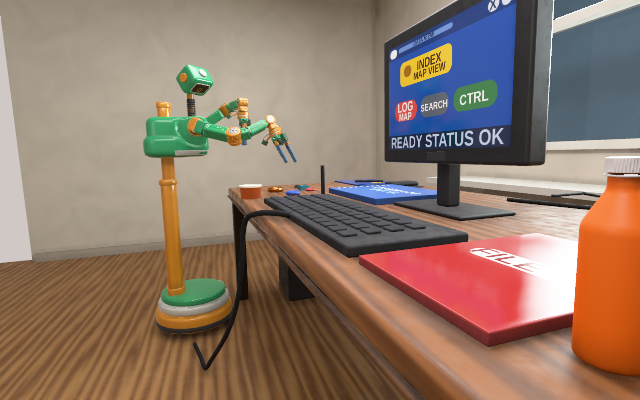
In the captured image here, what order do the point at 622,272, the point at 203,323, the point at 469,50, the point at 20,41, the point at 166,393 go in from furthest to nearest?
the point at 20,41, the point at 203,323, the point at 166,393, the point at 469,50, the point at 622,272

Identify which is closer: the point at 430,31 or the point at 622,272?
the point at 622,272

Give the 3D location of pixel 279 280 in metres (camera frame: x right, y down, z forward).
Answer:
(-0.291, 0.579, 2.605)

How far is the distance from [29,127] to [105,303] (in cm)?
202.9

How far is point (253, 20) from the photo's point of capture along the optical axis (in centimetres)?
383.8

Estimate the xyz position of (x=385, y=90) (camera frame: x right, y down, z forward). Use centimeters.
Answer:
(27.5, -46.0, 152.0)

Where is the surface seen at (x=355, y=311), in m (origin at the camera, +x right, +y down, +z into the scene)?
(0.051, 0.161, 0.524)

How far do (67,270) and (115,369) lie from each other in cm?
195.7

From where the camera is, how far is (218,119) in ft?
7.161

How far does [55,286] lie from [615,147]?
379.8 centimetres

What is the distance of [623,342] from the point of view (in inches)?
12.86

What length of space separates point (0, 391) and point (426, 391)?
1942 mm

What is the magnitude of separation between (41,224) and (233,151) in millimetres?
1920

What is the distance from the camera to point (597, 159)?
2041mm

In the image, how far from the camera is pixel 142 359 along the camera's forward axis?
68.05 inches

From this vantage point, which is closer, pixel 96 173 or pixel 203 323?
pixel 203 323

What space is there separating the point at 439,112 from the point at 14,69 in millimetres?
3810

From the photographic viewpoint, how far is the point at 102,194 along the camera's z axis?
355.6 cm

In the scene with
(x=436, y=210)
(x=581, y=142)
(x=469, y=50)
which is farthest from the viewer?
(x=581, y=142)

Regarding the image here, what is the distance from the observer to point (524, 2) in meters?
0.877

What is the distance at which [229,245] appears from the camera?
387.5cm

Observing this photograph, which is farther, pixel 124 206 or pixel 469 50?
pixel 124 206

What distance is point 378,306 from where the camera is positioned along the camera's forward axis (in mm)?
497
